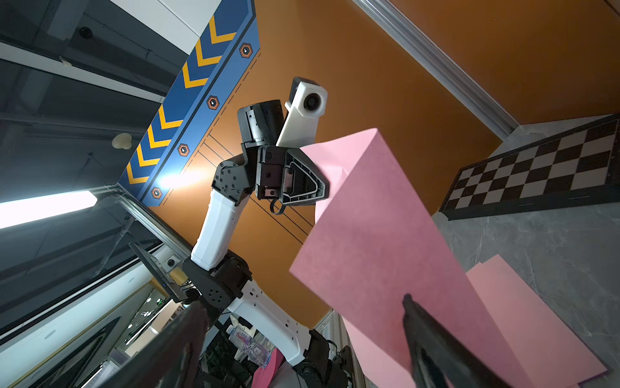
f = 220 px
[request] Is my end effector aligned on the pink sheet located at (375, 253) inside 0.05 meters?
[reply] yep
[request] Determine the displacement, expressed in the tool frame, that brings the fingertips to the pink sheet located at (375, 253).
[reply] 0.030 meters to the right; 0.023 meters up; 0.010 meters forward
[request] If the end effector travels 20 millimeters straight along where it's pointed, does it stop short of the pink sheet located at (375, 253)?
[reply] nope
